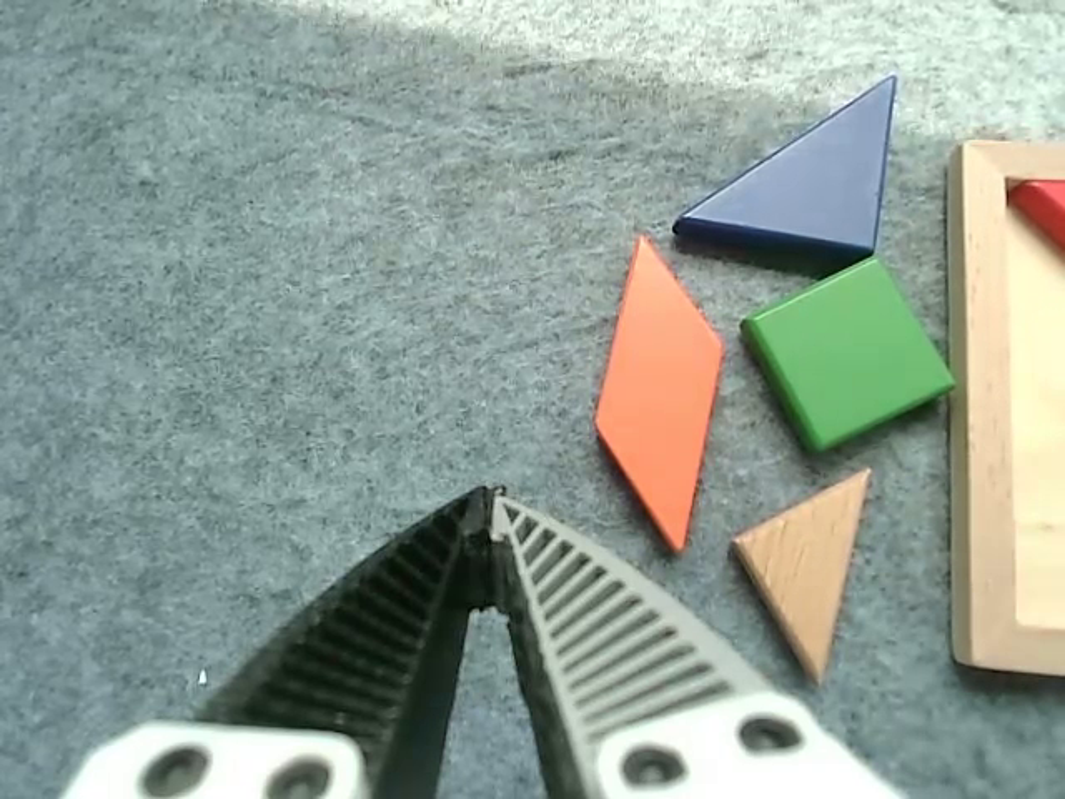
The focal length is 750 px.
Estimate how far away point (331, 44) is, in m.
0.209
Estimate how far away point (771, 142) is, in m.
0.193
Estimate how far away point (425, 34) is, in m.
0.207
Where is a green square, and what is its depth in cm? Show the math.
Location: (847, 355)
Edges: (775, 391), (917, 320)
Size in the image = √((917 − 775)² + (391 − 320)²) = 159 px
Real size ≈ 3.6 cm
Distance from the camera = focal length × real size ÷ size in the image = 750 × 3.6 ÷ 159 = 17.0 cm
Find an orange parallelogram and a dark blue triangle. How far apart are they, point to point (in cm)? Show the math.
Orange parallelogram: at (659, 385), depth ≈ 17.3 cm
Dark blue triangle: at (806, 177), depth ≈ 18.1 cm
Gap in the image plane ≈ 6.2 cm
Depth gap = 18.1 − 17.3 = 0.8 cm
Total distance = √(gap in the image plane² + depth gap²) = √(6.2² + 0.8²) = 6.3 cm
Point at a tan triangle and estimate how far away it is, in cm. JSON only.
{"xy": [806, 563], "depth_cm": 16.4}
